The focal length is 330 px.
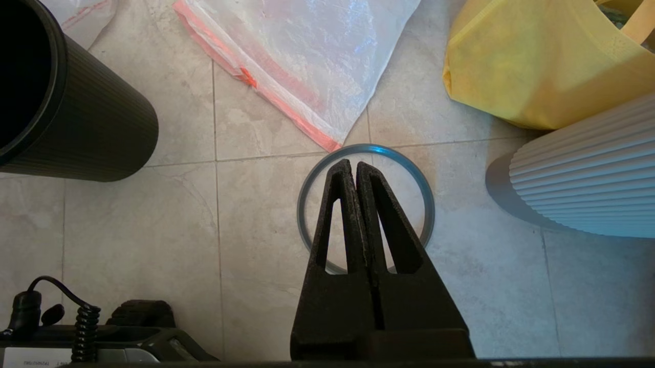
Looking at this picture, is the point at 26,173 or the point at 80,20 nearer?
the point at 26,173

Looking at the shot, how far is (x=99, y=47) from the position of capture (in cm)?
66.2

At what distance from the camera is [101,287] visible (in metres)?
0.61

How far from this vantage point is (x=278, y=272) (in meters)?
0.61

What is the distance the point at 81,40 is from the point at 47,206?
34.2 cm

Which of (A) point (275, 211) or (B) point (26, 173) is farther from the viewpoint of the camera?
(A) point (275, 211)

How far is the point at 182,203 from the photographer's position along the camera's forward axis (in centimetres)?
63.1

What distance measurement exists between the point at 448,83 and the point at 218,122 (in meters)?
0.45

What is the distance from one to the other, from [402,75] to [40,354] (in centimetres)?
68.8

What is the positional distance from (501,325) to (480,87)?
0.44 m

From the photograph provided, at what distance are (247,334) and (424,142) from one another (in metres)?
0.49

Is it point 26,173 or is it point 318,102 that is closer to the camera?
point 26,173

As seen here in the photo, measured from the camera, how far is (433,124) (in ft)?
2.08

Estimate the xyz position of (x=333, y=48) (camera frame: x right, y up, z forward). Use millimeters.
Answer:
(4, 262, 617)

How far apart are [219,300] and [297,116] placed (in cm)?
38.1

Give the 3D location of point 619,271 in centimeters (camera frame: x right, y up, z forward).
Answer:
(55.1, -16.3, 61.4)

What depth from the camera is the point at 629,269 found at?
24.19 inches

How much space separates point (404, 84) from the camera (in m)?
0.64

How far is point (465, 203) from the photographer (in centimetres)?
62.3

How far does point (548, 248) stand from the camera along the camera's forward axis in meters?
0.62

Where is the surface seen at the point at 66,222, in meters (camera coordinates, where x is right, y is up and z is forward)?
(-0.522, -0.070, 0.628)
